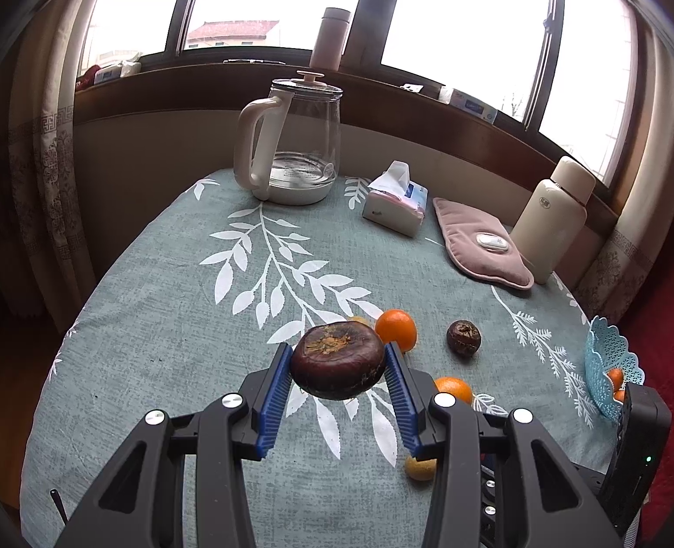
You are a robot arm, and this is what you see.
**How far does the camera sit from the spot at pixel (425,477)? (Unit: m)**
It's 0.14 m away.

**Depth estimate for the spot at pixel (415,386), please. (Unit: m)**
The spot at pixel (415,386) sits about 0.08 m away.

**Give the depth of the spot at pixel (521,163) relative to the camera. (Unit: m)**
0.53 m, roughly.

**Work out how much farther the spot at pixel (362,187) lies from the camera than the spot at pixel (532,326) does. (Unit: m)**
Around 0.19 m, I think.

